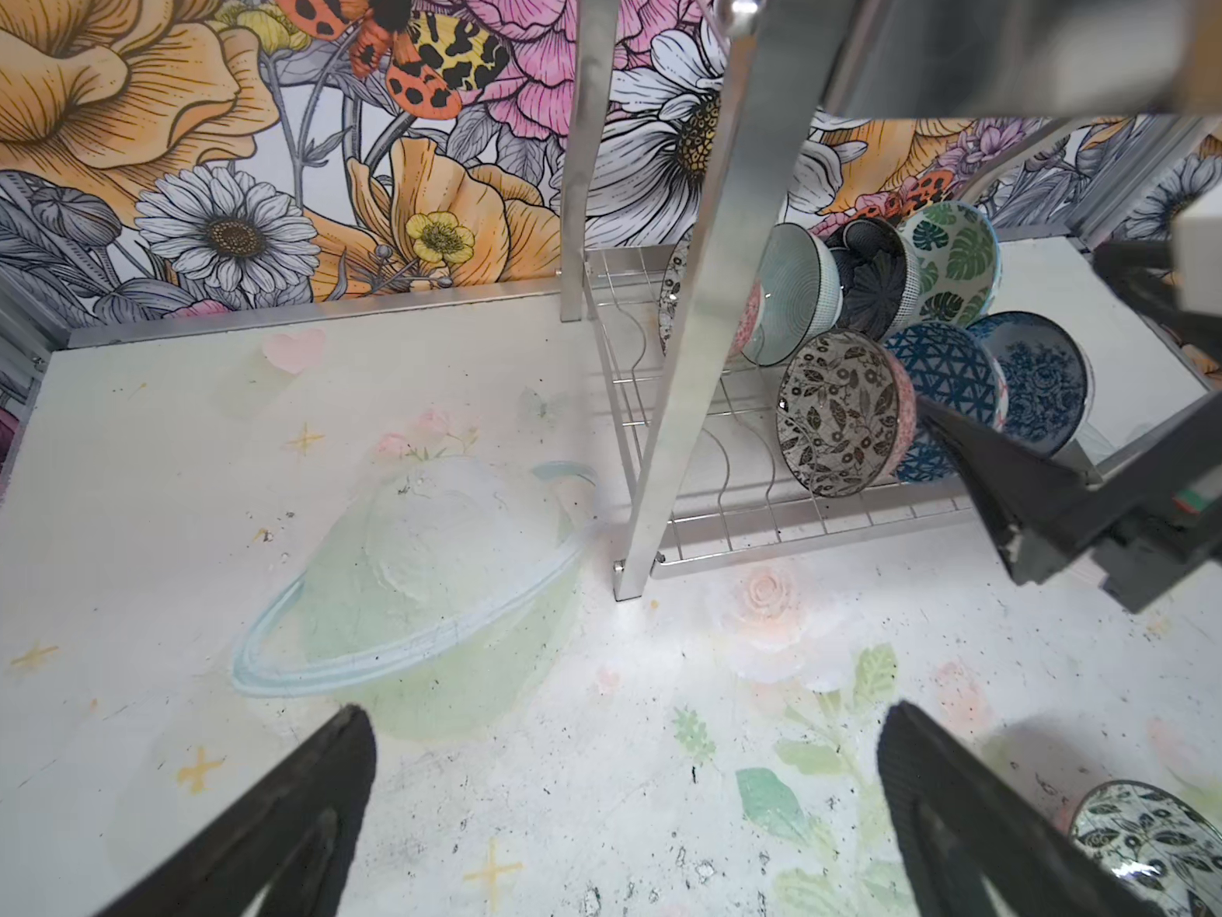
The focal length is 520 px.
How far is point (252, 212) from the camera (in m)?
0.44
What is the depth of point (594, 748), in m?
0.34
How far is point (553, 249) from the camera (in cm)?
54.9
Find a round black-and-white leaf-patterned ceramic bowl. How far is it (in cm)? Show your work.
Position in the image: (848, 408)
Endpoints: (804, 345), (879, 476)
Span in pixels = sqrt((879 - 804)**2 + (476 - 345)**2) = 151 px
Actual span ~ 11.4 cm
Distance from the camera = focal length * actual span / span in pixels = 520 * 11.4 / 151 = 39.3 cm
